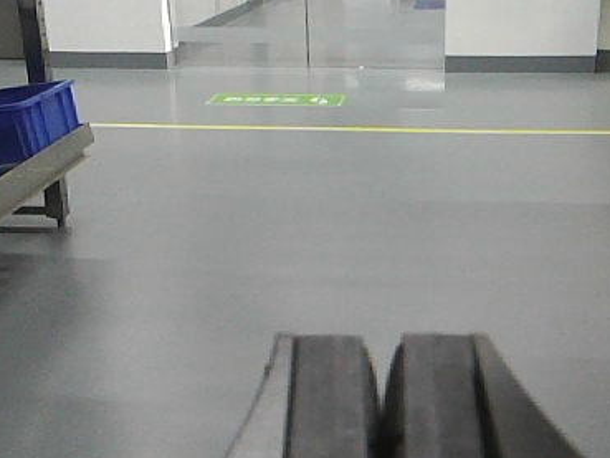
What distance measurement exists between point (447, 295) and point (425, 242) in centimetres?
36.3

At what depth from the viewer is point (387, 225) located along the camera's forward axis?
2643 millimetres

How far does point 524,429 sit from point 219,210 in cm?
276.4

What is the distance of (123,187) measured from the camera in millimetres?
3121

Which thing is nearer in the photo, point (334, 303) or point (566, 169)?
point (334, 303)

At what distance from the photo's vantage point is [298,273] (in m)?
2.356

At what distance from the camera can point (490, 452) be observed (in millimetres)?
87

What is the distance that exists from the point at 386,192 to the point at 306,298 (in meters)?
0.846

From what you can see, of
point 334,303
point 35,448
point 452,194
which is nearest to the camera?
point 35,448

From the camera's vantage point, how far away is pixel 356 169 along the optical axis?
320.6cm

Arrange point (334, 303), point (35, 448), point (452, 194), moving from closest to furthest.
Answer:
point (35, 448) → point (334, 303) → point (452, 194)

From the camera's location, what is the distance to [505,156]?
3274mm

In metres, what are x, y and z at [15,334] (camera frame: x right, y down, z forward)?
(-0.708, 0.257, 2.121)

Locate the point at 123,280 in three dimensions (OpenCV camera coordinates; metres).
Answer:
(-0.506, 0.141, 2.366)

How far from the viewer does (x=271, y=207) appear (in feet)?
9.341

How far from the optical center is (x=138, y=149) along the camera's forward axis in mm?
3575

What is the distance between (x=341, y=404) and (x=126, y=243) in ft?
8.464

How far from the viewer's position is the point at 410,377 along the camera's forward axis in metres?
0.102

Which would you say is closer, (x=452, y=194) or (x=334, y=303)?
(x=334, y=303)

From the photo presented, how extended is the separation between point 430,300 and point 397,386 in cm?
208.3

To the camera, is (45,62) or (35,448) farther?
(45,62)

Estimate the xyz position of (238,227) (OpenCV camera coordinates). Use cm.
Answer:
(-21.5, -0.7, 270.2)

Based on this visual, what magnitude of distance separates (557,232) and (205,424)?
133.4 centimetres
